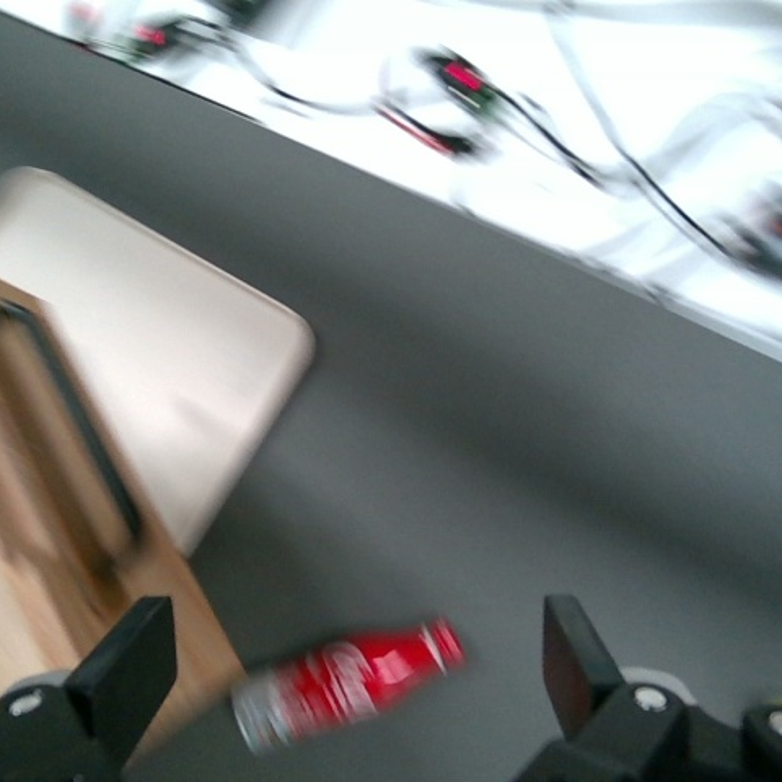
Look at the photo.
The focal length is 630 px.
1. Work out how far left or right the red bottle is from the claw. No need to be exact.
Estimate: 3cm left.
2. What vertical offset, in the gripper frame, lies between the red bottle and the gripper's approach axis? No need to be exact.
Looks like 23cm down.
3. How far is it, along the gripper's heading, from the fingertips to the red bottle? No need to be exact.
Estimated 33cm.
